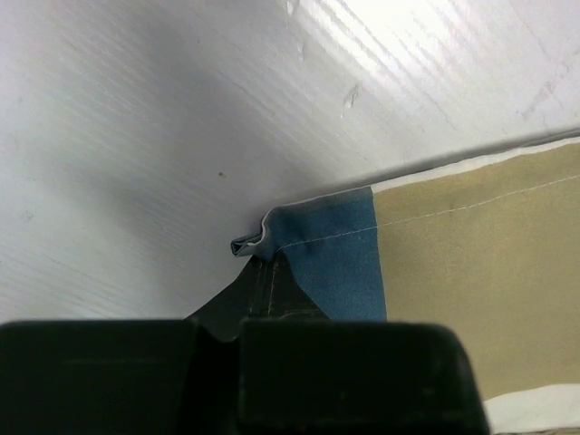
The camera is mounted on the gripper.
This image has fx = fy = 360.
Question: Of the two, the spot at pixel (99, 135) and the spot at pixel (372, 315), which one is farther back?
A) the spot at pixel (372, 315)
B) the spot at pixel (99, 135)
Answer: A

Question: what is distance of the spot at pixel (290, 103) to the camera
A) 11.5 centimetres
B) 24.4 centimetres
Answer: A

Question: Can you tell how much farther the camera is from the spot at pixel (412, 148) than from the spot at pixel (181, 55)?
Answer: 2.1 centimetres

